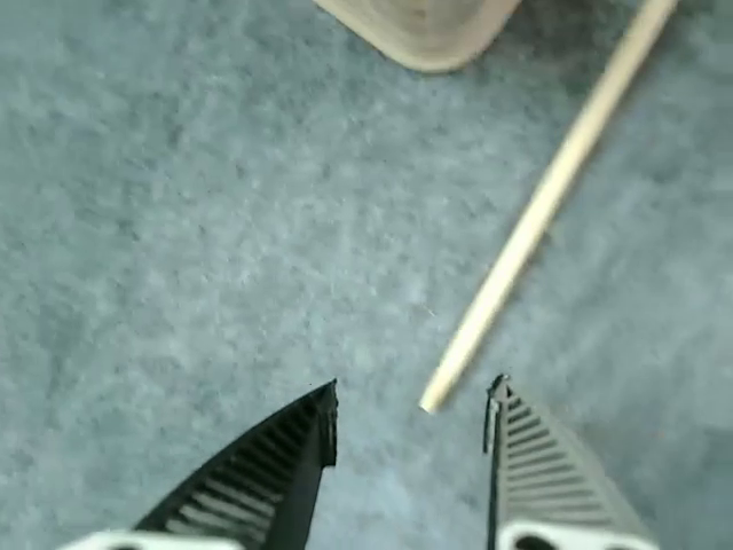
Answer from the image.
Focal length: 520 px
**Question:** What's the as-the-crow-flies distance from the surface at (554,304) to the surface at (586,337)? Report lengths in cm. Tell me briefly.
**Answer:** Around 1.4 centimetres.

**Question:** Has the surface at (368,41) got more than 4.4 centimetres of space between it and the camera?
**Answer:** yes

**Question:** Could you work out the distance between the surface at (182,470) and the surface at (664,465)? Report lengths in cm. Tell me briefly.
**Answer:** About 14.1 centimetres, straight-line.

